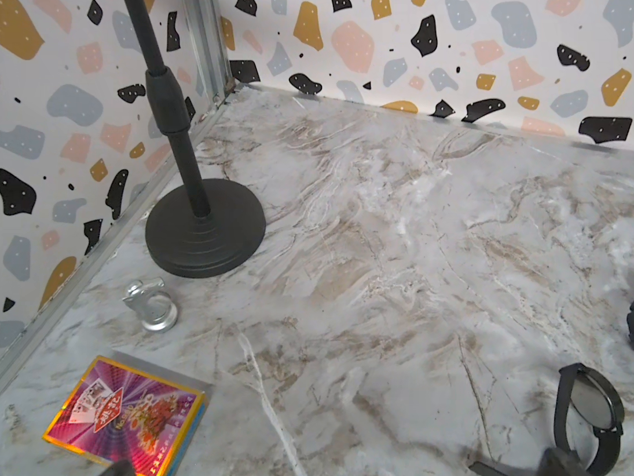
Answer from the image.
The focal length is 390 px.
- Relative to the camera, is the slim watch at [589, 417] nearer than the black stand at [204, 237]?
- yes
- Estimate the camera's range to the spot at [272, 195].
- about 41.9 cm
- Has the card box at [129, 422] got more than 40 cm of space between it and the camera?
- no
- How far back from the lens is the spot at [506, 147]?
- about 46.1 cm
- What is the true 3D distance from the black stand at [204, 237] to the card box at [129, 422]?
- about 15.6 cm
- Which is the more faraway one, the spot at [217, 144] or the spot at [1, 113]?
- the spot at [217, 144]
